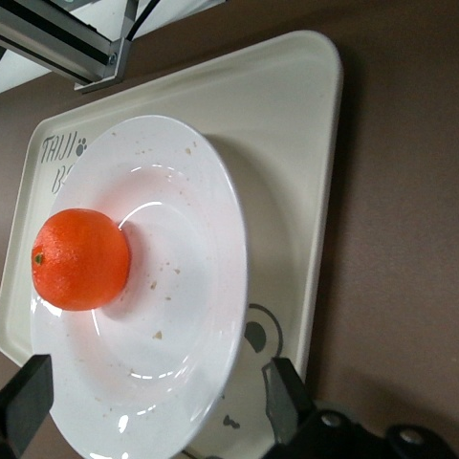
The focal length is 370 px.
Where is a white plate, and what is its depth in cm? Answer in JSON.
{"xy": [142, 363], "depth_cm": 25.5}
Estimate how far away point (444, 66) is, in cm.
16.1
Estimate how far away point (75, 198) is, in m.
0.310
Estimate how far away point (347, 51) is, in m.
0.193
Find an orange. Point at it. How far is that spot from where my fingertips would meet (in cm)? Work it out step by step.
Where the fingertips would meet: pixel (164, 365), depth ≈ 16.4 cm
Orange: pixel (81, 249), depth ≈ 24.8 cm
Forward = object depth - fingertip depth = 24.8 - 16.4 = 8.4 cm
Right of the fingertips ≈ -6.1 cm
Down from the fingertips ≈ -4.8 cm
Straight-line distance = √(forward² + right² + down²) = √(8.4² + (-6.1)² + (-4.8)²) = 11.4 cm
